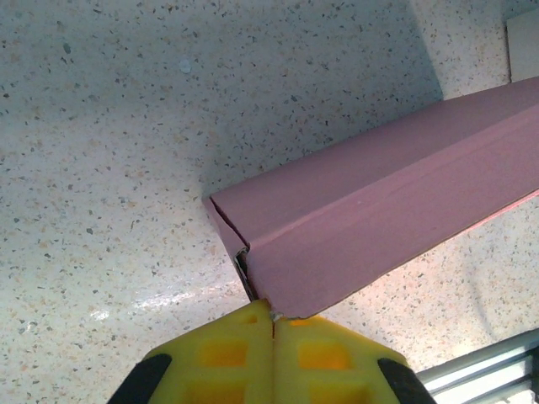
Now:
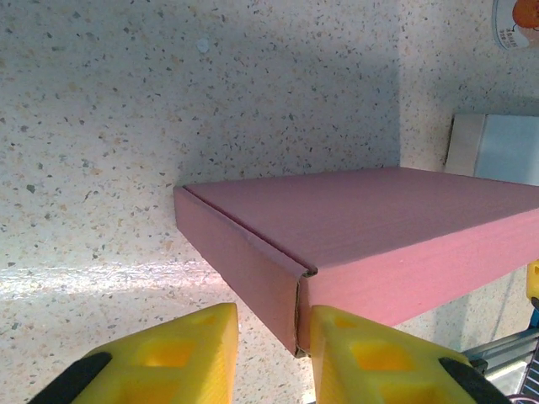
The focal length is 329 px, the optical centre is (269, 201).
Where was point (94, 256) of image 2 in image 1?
[153, 272]
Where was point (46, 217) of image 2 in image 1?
[108, 250]
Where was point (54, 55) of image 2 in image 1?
[72, 123]
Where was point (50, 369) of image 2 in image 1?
hidden
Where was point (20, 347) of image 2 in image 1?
[122, 353]
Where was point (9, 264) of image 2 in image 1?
[94, 292]
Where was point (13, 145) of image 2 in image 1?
[67, 202]
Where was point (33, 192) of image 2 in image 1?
[92, 233]
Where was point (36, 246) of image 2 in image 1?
[108, 274]
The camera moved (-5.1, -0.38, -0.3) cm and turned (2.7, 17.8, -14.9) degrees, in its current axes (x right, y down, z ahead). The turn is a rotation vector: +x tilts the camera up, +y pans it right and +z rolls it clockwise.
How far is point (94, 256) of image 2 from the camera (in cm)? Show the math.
In image 1: (153, 272)
Lens distortion: small
With the camera's turn undone = (153, 272) rotated by (-2.7, -17.8, 14.9) degrees = (-3, 250)
Parallax in x = -3 - 94 = -97 px
Pixels from centre = -3 - 269 = -272 px
Depth = (focal length * move right - pixels from centre * move ahead) / parallax = (329 * (-5.1) - (-272) * (-0.3)) / (-97) = (-1677.9 - 81.6) / (-97) = -1759.5 / (-97) = 18.1 cm
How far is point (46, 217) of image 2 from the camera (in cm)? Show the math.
In image 1: (108, 250)
Lens distortion: small
With the camera's turn undone = (108, 250) rotated by (-2.7, -17.8, 14.9) degrees = (-60, 210)
Parallax in x = -60 - 46 = -106 px
Pixels from centre = -60 - 269 = -329 px
Depth = (focal length * move right - pixels from centre * move ahead) / parallax = (329 * (-5.1) - (-329) * (-0.3)) / (-106) = (-1677.9 - 98.7) / (-106) = -1776.6 / (-106) = 16.8 cm
